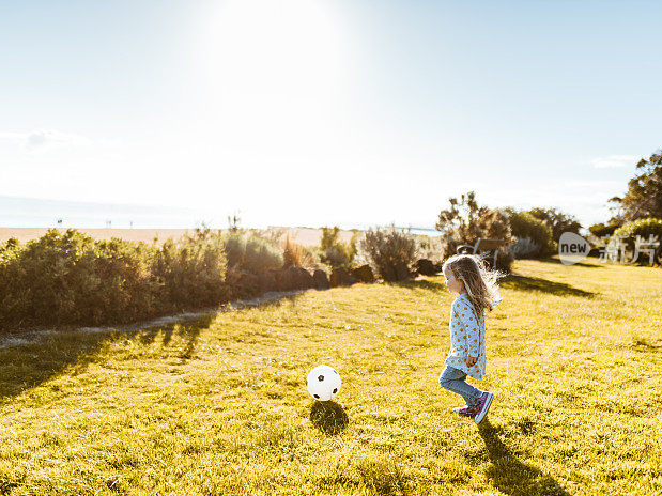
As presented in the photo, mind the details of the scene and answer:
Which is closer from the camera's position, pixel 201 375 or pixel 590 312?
pixel 201 375

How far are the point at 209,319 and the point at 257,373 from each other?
3362mm

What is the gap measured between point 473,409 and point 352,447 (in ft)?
4.78

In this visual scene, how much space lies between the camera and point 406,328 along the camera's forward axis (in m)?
8.70

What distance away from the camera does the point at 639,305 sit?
32.9ft

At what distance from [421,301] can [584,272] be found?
41.3 ft

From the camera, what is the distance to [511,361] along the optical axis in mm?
6287

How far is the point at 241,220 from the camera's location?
14516 mm

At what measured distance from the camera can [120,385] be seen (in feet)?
18.1

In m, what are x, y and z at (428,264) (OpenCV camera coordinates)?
(4.05, 0.70, 16.65)

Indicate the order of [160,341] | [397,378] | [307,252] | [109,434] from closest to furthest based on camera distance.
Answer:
1. [109,434]
2. [397,378]
3. [160,341]
4. [307,252]

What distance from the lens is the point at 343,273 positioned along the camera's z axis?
14399mm

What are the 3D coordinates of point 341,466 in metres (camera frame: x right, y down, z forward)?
(0.10, 1.91, 3.58)

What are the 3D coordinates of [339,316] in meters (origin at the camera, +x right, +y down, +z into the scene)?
(0.23, 1.63, 9.66)

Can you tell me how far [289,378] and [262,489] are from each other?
97.4 inches

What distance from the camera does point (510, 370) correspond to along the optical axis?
5.82 meters

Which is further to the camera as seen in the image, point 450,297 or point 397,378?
point 450,297

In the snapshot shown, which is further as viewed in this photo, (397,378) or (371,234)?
(371,234)

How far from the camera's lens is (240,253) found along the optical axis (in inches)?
501

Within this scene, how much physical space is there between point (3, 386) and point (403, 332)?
622cm

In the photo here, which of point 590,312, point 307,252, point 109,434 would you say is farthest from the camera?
point 307,252

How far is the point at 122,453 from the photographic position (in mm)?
3864

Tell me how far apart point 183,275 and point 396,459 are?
7785 mm
